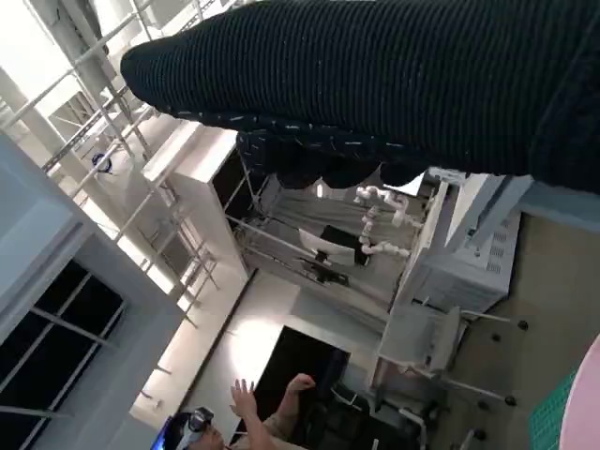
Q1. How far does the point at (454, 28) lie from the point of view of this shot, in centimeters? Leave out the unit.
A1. 6.1

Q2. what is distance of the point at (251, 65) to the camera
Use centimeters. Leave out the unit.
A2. 7.7

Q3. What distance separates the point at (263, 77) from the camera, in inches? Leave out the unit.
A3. 3.0

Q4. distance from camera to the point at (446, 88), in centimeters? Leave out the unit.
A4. 6.2

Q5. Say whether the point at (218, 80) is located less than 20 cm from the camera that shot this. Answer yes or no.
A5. yes

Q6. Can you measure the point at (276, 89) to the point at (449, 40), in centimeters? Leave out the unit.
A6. 3.3

